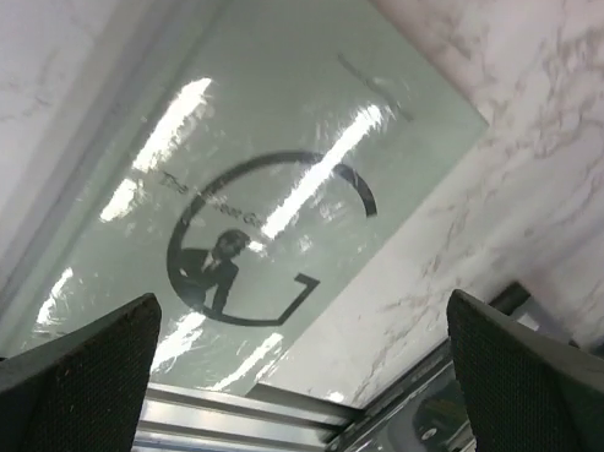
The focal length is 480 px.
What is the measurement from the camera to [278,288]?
0.832ft

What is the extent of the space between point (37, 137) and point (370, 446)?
352 mm

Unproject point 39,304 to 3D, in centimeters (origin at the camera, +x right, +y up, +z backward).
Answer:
(-11.6, -3.5, -21.2)

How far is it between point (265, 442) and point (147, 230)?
251mm

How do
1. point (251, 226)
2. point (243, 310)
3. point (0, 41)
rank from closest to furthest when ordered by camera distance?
1. point (0, 41)
2. point (251, 226)
3. point (243, 310)

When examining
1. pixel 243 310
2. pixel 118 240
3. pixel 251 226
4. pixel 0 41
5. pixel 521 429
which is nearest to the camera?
pixel 521 429

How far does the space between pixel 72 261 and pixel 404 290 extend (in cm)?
21.1

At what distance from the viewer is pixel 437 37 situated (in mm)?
222

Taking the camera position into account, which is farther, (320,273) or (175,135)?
(320,273)

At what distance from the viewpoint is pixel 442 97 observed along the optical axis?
21.7 cm

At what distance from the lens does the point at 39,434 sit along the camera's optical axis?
8.1 cm

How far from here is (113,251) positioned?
0.673 feet

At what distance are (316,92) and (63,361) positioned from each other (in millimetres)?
141

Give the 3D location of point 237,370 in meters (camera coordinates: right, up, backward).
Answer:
(-0.039, -0.086, -0.284)

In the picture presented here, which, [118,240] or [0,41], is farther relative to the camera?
[118,240]

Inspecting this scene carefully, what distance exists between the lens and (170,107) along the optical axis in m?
0.178

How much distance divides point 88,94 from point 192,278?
0.092 meters

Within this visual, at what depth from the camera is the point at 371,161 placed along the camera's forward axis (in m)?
0.224

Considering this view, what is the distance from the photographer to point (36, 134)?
187 millimetres

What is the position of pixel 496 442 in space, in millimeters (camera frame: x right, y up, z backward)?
(44, -50, -107)

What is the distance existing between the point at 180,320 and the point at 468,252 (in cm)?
19.7

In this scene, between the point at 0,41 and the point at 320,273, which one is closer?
the point at 0,41

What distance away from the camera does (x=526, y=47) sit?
0.243 meters
